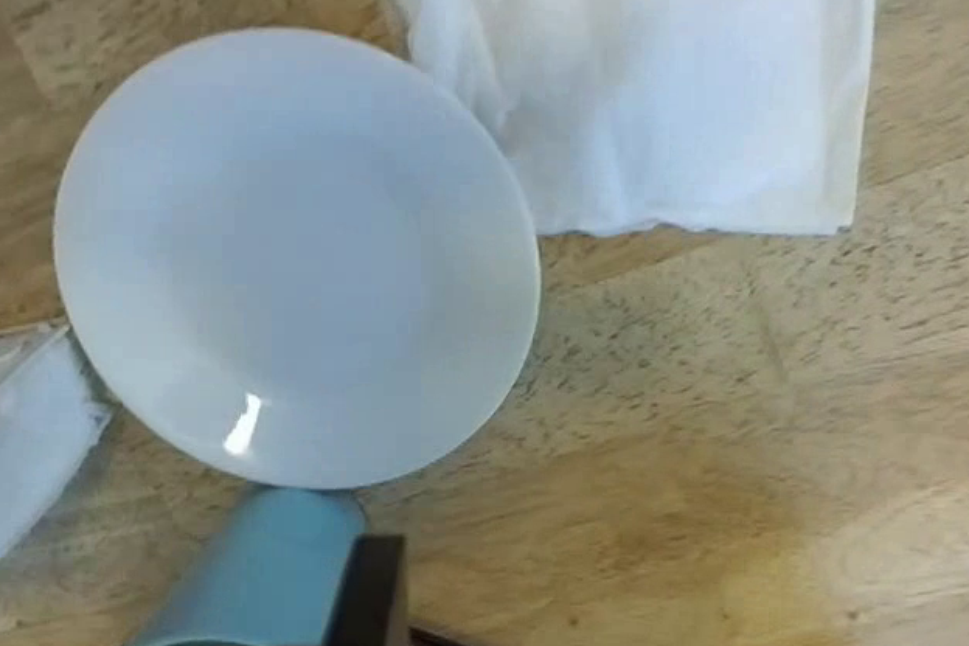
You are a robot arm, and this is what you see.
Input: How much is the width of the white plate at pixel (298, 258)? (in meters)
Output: It's about 0.17 m across.
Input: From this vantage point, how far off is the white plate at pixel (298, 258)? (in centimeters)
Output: About 40 cm.
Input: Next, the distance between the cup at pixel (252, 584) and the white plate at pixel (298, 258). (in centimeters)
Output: Around 12 cm.
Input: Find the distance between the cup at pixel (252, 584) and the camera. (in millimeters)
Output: About 359 mm.
